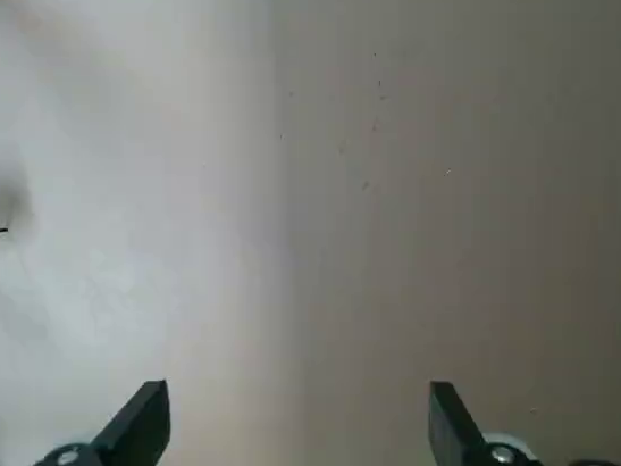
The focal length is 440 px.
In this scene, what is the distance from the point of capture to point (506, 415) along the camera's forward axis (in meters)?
0.625

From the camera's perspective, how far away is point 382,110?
22.70 inches

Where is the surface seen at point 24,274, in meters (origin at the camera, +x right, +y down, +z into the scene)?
(-0.426, 0.062, 0.667)

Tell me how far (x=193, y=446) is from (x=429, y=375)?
0.379 metres

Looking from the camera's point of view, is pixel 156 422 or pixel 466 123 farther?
pixel 466 123

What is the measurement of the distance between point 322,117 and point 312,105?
21 mm

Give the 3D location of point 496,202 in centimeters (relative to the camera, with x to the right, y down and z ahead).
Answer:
(25.0, -4.0, 58.0)

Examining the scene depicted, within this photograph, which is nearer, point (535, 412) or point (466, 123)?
point (466, 123)

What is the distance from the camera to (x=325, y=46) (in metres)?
0.571

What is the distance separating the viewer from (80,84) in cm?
61.2

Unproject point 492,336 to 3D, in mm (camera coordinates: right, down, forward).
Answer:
(256, 147, 609)

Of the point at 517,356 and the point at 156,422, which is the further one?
the point at 517,356

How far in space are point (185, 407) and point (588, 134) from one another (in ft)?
2.260

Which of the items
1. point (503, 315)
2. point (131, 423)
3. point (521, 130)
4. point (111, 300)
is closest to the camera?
point (131, 423)

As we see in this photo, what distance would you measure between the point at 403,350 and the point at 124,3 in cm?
60.8

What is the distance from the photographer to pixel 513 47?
0.547m

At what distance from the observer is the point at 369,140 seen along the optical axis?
22.99 inches

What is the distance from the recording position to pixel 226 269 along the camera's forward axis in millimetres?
634

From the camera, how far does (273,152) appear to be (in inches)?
23.63

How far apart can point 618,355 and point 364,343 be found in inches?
13.96

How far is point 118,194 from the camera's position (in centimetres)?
63.2

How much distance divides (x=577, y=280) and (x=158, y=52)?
64.6cm

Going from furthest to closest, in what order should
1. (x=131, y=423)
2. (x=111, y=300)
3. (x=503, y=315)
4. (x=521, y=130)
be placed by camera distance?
(x=111, y=300), (x=503, y=315), (x=521, y=130), (x=131, y=423)
